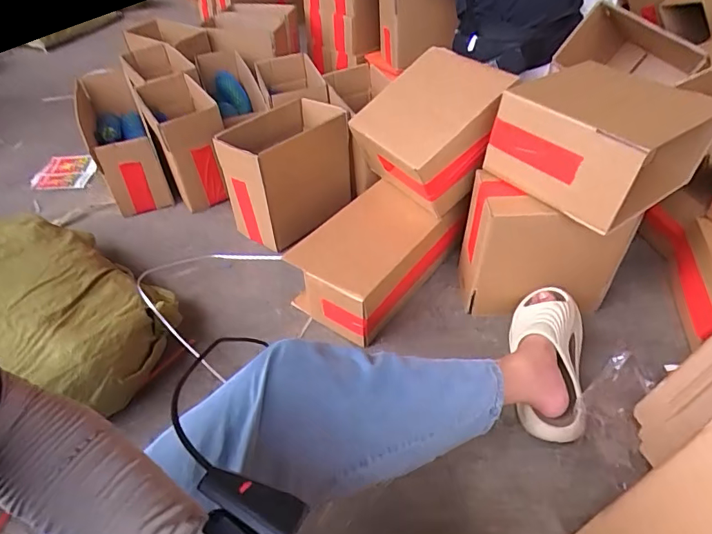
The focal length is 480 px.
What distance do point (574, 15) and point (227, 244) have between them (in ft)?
3.628

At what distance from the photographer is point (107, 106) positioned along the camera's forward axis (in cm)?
141.2

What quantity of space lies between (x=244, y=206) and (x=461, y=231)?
18.89 inches

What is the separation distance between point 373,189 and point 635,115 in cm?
51.0

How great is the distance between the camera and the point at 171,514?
0.311 m

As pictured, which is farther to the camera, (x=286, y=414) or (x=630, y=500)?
(x=630, y=500)

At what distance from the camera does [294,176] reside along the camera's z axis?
1244mm

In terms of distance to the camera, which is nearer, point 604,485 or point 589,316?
point 604,485

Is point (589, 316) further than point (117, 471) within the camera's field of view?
Yes

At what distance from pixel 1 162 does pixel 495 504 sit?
1668 mm

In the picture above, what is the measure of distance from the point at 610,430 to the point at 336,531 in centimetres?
44.0

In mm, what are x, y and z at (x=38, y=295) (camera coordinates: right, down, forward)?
(-519, 47, 778)

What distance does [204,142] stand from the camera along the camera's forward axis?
1154 millimetres

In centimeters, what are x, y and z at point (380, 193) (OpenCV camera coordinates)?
(5.3, -15.6, 101.7)

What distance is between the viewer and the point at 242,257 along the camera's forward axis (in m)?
1.084

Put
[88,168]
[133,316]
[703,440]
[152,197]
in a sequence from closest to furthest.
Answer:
[703,440]
[133,316]
[152,197]
[88,168]

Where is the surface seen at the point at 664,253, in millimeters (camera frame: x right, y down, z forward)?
(722, -32, 1113)

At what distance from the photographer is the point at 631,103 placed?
2.692 feet

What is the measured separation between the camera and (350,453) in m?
0.555

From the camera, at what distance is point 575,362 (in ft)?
2.596

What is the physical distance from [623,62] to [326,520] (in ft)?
4.201

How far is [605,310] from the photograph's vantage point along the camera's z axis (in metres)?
0.937

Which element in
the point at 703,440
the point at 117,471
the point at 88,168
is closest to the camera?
the point at 117,471
